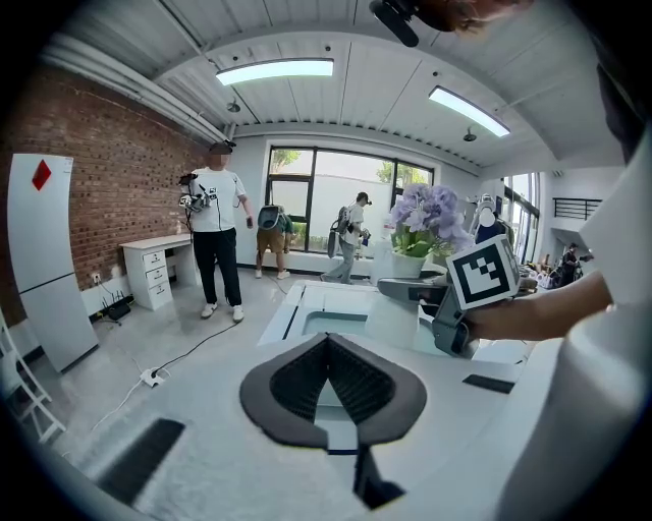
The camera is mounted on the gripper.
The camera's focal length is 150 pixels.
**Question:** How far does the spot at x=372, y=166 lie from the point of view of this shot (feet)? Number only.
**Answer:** 9.0

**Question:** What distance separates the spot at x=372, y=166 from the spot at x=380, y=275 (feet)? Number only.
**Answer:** 7.1

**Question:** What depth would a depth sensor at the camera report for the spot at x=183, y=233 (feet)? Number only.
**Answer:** 6.0

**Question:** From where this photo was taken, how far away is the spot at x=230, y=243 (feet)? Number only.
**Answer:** 4.3

